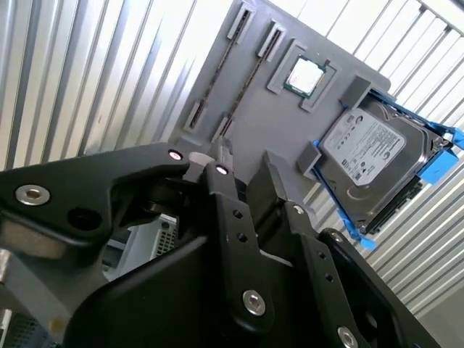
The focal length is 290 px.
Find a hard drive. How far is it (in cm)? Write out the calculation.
Pixel: (375, 148)
Edge pixels: (338, 202), (408, 118)
Span in pixels = sqrt((408 - 338)^2 + (202 - 118)^2) = 109 px
Real span ≈ 9.9 cm
Depth = focal length * real span / span in pixels = 290 * 9.9 / 109 = 26.3 cm
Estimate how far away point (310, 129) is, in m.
0.36
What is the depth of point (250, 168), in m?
0.38
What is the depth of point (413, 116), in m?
0.25
